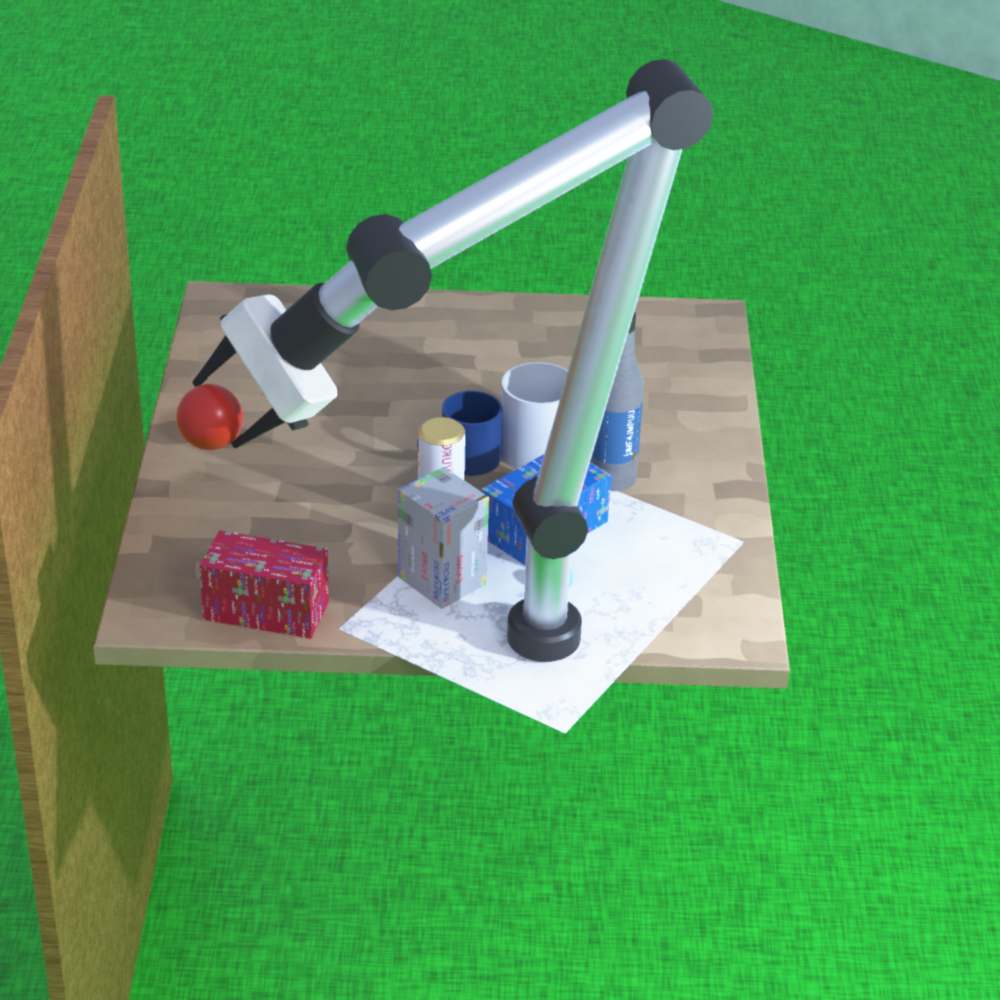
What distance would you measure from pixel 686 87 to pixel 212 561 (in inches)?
29.73

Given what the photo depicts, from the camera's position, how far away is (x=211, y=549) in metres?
2.45

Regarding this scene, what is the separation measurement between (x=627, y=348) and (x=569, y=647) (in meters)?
0.38

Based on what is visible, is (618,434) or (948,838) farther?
(948,838)

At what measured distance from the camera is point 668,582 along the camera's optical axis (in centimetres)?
254.9

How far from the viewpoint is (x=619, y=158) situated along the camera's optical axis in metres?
2.08

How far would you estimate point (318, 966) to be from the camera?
3.31 m

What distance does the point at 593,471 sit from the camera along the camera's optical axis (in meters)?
2.60

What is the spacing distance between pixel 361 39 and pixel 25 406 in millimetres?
3565

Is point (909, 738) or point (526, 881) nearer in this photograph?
point (526, 881)

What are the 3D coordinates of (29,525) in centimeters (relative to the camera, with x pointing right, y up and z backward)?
(-51.8, -2.8, -246.5)

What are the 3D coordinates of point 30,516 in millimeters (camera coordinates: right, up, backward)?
(-518, -18, -2469)

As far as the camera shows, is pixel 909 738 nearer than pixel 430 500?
No

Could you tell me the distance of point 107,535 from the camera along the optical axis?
116.19 inches

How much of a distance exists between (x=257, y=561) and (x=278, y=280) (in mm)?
2486

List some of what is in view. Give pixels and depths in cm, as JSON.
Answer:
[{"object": "mug", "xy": [529, 410], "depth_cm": 265.8}]

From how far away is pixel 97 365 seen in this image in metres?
2.84

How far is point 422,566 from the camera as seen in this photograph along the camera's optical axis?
8.184 ft
